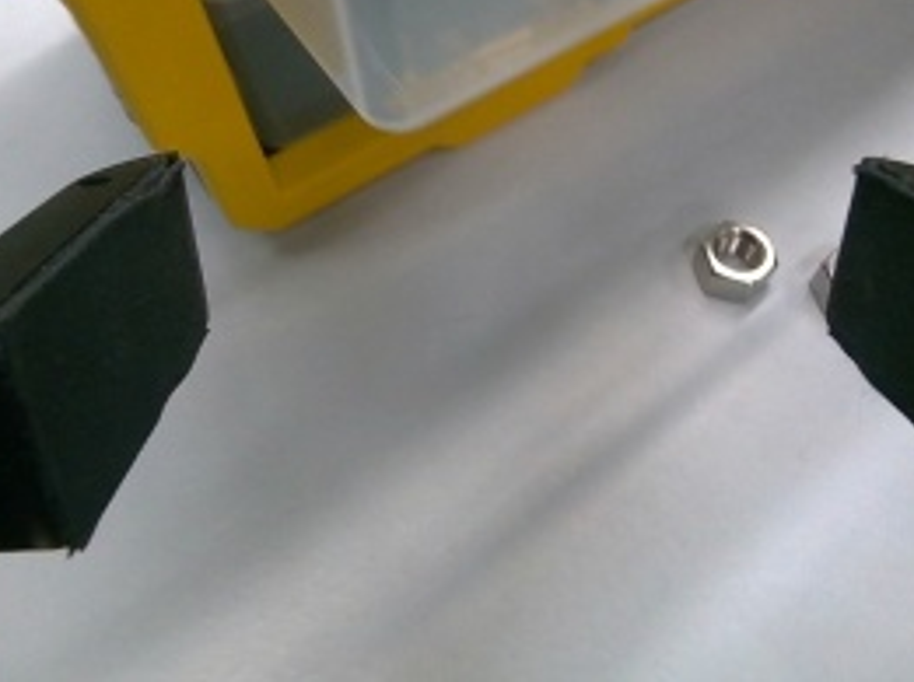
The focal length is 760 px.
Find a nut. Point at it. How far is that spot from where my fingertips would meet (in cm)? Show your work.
Where the fingertips would meet: pixel (505, 229), depth ≈ 10.8 cm
Nut: pixel (733, 253), depth ≈ 23.2 cm
Forward = object depth - fingertip depth = 23.2 - 10.8 = 12.4 cm
Right of the fingertips ≈ 7.5 cm
Down from the fingertips ≈ 0.2 cm
Straight-line distance = sqrt(forward^2 + right^2 + down^2) = sqrt(12.4^2 + 7.5^2 + 0.2^2) = 14.5 cm
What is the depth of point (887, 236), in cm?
8.9
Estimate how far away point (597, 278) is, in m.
0.23
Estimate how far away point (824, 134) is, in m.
0.26
